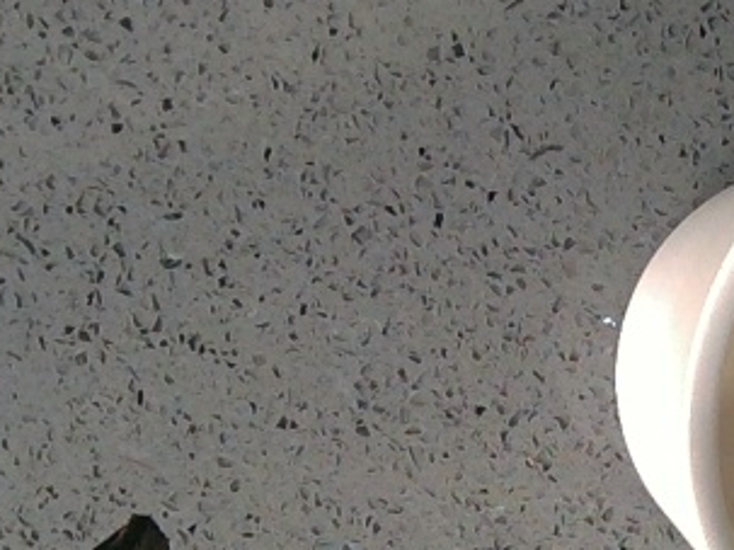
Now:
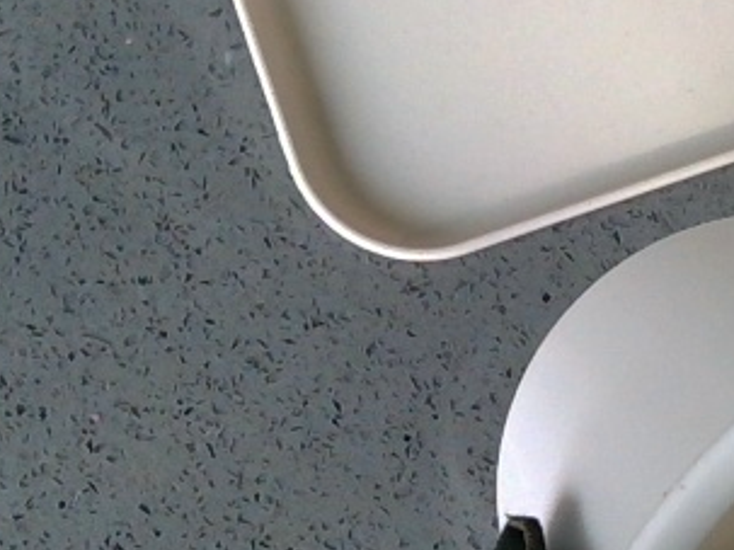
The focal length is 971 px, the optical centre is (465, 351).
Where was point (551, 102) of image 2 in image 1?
out of view
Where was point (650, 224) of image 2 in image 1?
out of view
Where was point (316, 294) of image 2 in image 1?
out of view
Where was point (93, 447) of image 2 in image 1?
out of view
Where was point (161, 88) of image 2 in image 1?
out of view
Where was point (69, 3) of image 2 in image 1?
out of view
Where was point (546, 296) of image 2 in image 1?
out of view
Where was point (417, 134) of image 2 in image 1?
out of view
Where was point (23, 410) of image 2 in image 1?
out of view
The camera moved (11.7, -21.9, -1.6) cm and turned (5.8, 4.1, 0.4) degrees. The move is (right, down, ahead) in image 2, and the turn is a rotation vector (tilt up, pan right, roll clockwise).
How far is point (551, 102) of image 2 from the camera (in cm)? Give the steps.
Same point in image 1: out of view, so can't triangulate
Depth ≈ 25.0 cm
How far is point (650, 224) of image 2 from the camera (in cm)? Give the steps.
Same point in image 1: out of view, so can't triangulate
Depth ≈ 24.9 cm
